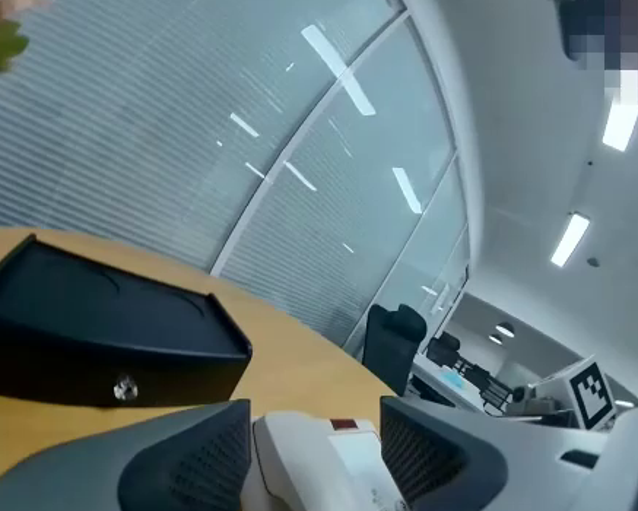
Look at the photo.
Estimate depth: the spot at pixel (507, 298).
Roughly 3300 millimeters
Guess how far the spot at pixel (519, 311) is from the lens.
Roughly 3104 millimeters
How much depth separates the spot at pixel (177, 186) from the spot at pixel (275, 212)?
Roughly 239 millimeters
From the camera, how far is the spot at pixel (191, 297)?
Roughly 267 millimeters
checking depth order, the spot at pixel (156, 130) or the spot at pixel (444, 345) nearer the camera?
The spot at pixel (156, 130)
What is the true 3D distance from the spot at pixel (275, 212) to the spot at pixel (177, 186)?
Roughly 347 millimeters
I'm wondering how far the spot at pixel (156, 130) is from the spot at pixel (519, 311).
Roughly 4999 millimeters
